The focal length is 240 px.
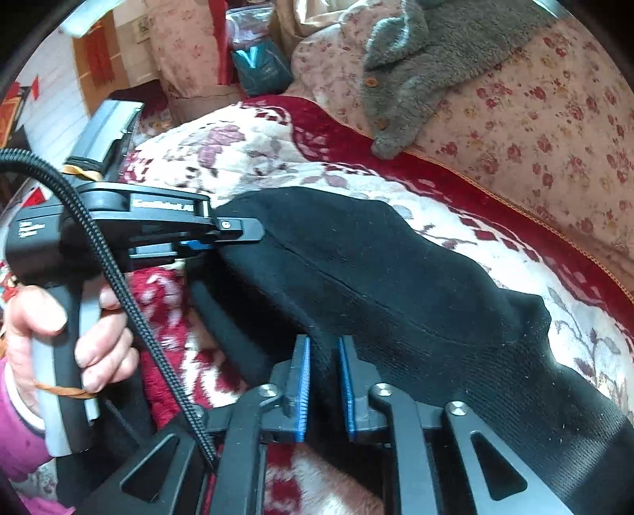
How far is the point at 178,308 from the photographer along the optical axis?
19.8 centimetres

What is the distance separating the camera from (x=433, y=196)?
298 millimetres

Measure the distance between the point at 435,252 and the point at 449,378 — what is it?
88 millimetres

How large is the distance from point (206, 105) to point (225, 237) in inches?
57.45

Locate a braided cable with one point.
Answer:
(131, 309)

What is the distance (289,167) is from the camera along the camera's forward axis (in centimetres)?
44.2

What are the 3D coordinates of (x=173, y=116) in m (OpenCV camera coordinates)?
(-0.853, -0.959, 0.993)

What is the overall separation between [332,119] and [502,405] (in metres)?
0.604

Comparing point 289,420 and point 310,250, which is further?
point 310,250

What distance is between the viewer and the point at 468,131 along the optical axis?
0.985ft

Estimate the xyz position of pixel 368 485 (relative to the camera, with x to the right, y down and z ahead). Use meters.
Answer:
(0.026, 0.108, 0.093)

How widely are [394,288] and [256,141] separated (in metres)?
0.439

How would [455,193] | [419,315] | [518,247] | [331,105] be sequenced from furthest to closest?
[331,105] → [455,193] → [518,247] → [419,315]

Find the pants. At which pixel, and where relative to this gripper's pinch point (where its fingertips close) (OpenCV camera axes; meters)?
(377,277), offset (0.035, -0.039, 0.021)

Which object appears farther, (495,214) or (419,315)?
(495,214)

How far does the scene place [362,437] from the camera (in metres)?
0.064

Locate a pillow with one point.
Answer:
(258, 59)

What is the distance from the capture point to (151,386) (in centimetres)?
16.1

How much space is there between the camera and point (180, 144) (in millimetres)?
401

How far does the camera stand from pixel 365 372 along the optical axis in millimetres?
90
